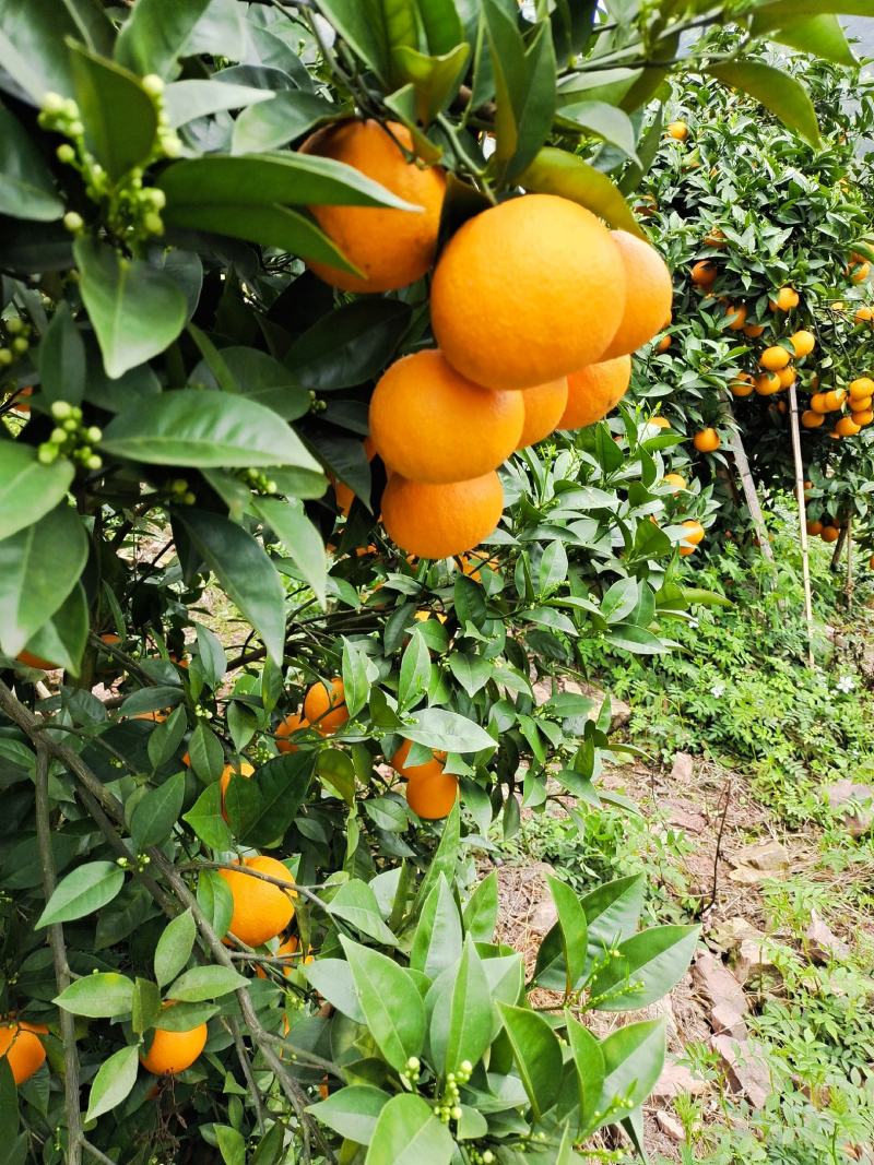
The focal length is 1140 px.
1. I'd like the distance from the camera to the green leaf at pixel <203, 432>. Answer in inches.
18.8 inches
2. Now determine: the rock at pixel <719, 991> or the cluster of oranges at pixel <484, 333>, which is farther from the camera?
the rock
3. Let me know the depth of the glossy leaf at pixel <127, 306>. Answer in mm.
464 millimeters
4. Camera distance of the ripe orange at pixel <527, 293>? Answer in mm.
511 millimeters
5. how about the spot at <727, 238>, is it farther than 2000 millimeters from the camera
yes
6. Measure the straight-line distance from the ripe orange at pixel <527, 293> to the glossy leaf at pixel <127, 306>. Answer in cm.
17.3 centimeters
